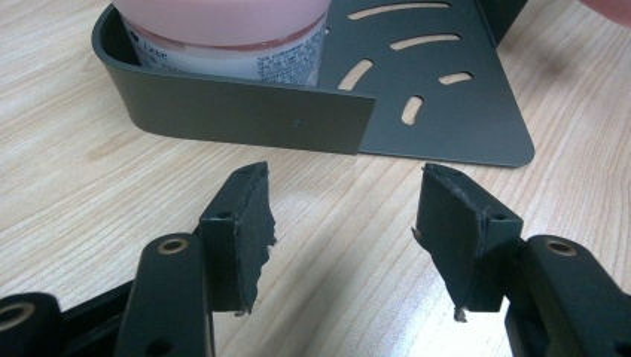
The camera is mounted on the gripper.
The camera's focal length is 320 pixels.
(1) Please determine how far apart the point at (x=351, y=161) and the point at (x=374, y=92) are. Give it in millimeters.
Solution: 52 mm
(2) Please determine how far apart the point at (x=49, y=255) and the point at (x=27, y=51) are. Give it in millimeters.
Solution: 129 mm
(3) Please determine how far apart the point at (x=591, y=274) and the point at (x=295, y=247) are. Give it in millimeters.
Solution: 99 mm
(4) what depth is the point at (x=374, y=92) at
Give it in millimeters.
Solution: 191 mm
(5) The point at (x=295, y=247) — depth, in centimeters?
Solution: 13.8 cm
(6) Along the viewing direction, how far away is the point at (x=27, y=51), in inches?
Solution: 7.1 in
